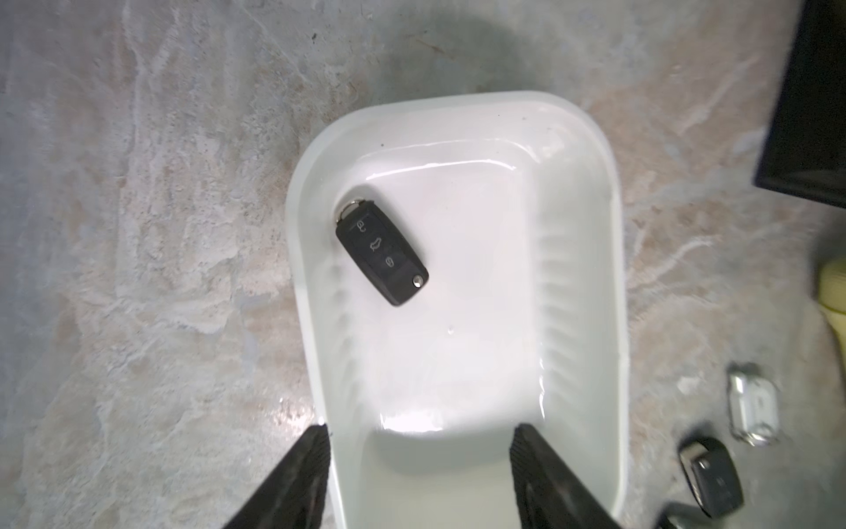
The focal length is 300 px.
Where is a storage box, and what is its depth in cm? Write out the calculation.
Position in the image: (615, 274)
Endpoints: (300, 326), (625, 302)
Size in pixels = √((625 - 300)² + (326 - 302)²) = 326 px
Actual size ≈ 17.4 cm
Distance = focal length · actual size / size in pixels = 300 · 17.4 / 326 = 16.0 cm
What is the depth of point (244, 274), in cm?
19.4
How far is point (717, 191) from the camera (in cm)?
21.2
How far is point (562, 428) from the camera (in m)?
0.21
